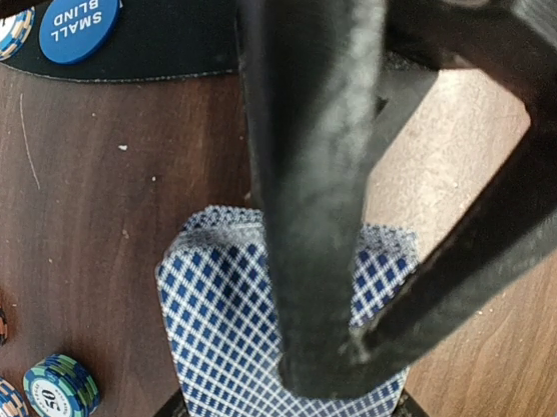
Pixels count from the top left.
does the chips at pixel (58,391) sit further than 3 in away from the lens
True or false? true
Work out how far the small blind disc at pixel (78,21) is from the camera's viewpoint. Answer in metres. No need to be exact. 0.13 m
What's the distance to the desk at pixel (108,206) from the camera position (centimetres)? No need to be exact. 14 cm
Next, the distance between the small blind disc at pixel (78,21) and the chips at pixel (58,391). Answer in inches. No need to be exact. 7 in
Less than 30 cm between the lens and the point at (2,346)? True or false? true
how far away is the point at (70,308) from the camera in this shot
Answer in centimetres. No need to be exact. 15 cm
